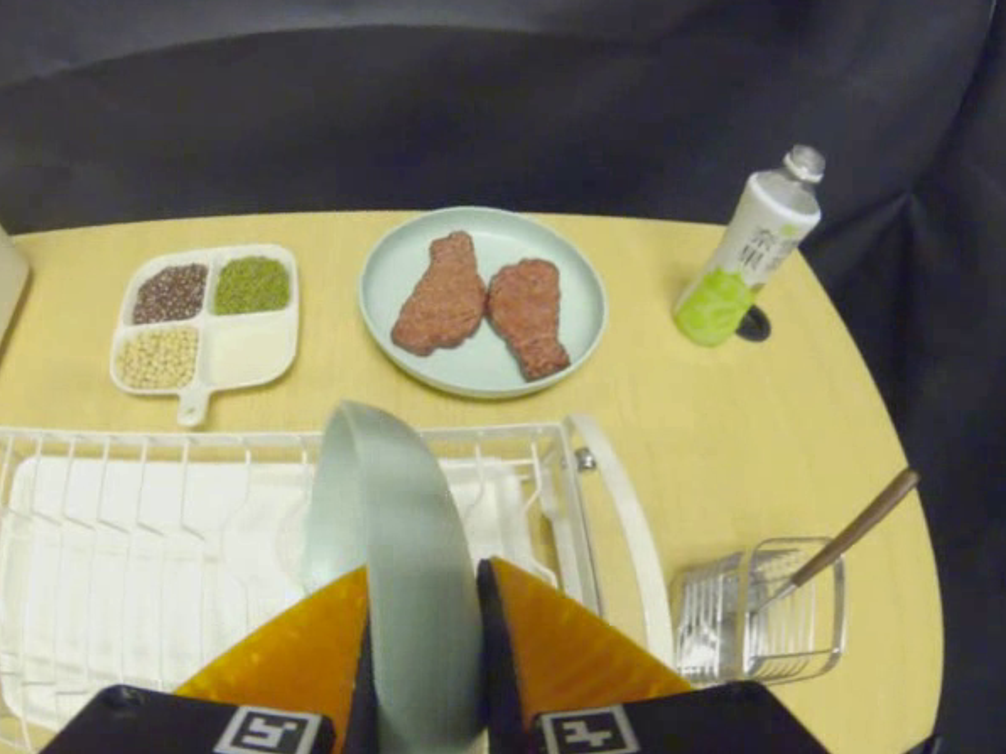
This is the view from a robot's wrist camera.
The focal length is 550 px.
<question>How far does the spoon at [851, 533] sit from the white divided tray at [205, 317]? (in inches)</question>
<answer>19.7</answer>
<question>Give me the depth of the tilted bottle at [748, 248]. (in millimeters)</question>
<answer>359</answer>
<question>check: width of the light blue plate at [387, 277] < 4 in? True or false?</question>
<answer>false</answer>
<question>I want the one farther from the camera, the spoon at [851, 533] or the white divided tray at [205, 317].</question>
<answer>white divided tray</answer>
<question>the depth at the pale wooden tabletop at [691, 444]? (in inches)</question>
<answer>15.9</answer>
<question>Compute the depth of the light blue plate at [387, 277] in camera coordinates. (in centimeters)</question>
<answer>48.0</answer>
